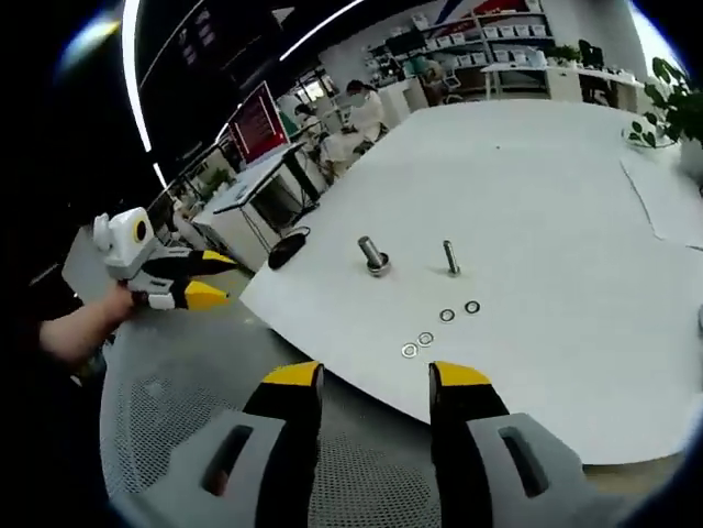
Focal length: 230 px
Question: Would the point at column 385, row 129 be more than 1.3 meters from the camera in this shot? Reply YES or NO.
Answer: YES

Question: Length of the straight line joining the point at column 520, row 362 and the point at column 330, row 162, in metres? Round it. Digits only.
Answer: 2.5

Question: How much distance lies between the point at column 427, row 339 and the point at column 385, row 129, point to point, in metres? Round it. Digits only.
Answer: 2.5

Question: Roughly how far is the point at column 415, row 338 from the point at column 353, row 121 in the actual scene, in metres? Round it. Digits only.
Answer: 2.5

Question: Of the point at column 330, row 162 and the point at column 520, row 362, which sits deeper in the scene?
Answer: point at column 330, row 162

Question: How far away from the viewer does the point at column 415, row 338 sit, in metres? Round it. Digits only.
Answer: 0.3

